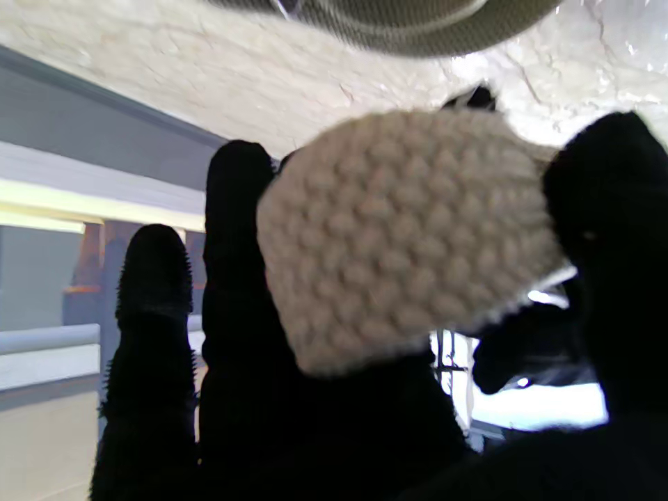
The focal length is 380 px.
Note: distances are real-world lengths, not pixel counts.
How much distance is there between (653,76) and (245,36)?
0.322 metres

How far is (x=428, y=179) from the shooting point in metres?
0.070

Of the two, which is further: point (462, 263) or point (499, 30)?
point (499, 30)

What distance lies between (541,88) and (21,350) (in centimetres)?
49.4

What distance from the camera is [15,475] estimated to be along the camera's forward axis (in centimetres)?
28.6

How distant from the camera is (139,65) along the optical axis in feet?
1.090

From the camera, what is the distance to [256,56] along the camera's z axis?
1.012 ft

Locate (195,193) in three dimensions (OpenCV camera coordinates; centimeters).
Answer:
(-17.5, -7.3, 47.2)

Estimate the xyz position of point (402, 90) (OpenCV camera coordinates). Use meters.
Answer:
(0.063, -0.149, 0.355)

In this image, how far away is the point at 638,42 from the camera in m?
0.266

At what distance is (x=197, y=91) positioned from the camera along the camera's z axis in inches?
14.89

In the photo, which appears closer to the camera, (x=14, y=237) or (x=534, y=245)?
(x=534, y=245)

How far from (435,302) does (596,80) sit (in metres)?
0.356

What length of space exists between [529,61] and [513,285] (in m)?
0.303

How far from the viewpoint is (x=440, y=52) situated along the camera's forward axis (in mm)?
243

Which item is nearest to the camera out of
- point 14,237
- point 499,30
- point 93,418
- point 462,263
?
point 462,263

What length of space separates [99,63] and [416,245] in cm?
38.4

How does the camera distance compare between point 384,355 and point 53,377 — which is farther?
point 53,377

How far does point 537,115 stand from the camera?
0.394 metres

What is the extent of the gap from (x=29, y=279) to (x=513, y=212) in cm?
37.7

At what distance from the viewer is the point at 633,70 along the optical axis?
0.998 ft

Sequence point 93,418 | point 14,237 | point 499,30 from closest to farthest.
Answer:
point 499,30 < point 14,237 < point 93,418

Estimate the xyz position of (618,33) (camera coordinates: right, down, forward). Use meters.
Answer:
(0.189, -0.145, 0.258)
